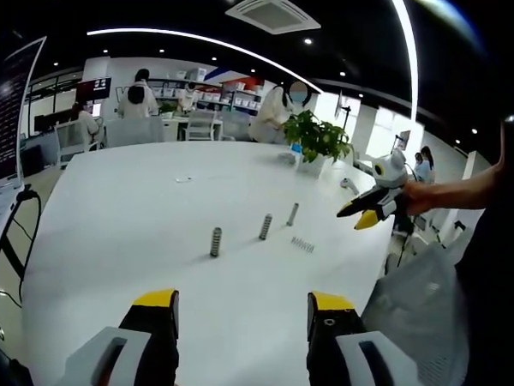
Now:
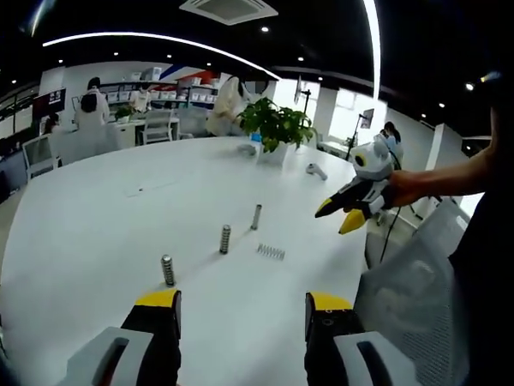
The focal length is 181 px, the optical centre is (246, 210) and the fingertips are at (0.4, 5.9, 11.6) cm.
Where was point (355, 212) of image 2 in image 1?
[370, 212]
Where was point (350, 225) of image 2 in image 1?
[364, 222]
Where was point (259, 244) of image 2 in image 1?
[292, 237]
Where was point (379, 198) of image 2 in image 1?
[392, 202]
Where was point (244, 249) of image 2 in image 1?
[280, 239]
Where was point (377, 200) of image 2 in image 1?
[389, 204]
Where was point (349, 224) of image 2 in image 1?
[364, 221]
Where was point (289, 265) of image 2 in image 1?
[317, 258]
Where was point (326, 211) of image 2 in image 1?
[347, 212]
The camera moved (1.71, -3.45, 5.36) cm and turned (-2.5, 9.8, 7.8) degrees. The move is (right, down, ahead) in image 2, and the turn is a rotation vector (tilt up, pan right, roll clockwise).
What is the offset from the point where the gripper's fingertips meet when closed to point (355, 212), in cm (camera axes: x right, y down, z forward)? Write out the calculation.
Same point in image 1: (370, 212)
Lens distortion: too large to triangulate
Estimated depth ≈ 25.2 cm
Right of the camera ≈ 17.6 cm
Down from the camera ≈ 0.3 cm
From the fingertips = (right, down, depth) - fingertips = (17.6, 0.3, 25.2) - (0.4, 5.9, 11.6) = (17.2, -5.6, 13.6) cm
If I closed now, would that point be between the fingertips? no
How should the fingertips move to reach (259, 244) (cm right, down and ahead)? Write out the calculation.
Same point in image 1: (292, 237)
Lens distortion: small
Corrected for the turn = (292, 237) rotated by (2.5, -9.8, -7.8) degrees = (263, 224)
Disparity in y = 224 - 244 = -20 px
Pixels from centre = 224 - 210 = 14 px
Depth = (focal length × move down - pixels from centre × move ahead) / disparity = (181 × (-3.45) - 14 × 5.36) / (-20) = (-624.45 - 75.04) / (-20) = -699.49 / (-20) = 35.0 cm
Right of the camera = (x - centre x) × depth / focal length = (259 - 246) × 35.0 / 181 = 2.5 cm
Down from the camera = (y - centre y) × depth / focal length = (244 - 210) × 35.0 / 181 = 6.6 cm
From the fingertips = (right, down, depth) - fingertips = (2.5, 6.6, 35.0) - (0.4, 5.9, 11.6) = (2.1, 0.7, 23.4) cm
If I closed now, would that point be between the fingertips? no
